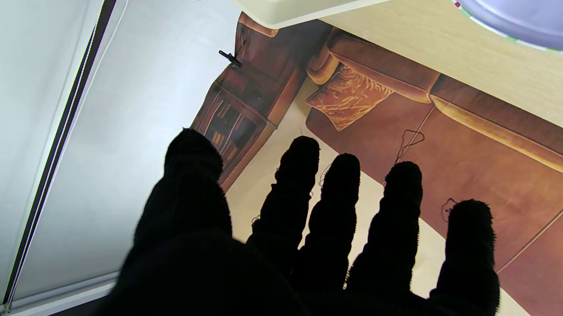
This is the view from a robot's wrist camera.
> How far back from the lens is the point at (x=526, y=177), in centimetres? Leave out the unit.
51.1
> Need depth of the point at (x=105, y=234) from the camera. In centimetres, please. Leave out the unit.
154.7
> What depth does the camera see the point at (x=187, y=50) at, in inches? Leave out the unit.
41.5
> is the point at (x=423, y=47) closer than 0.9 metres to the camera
Yes.
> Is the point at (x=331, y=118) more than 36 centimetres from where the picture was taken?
Yes.
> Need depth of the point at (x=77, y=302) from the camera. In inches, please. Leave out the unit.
68.2
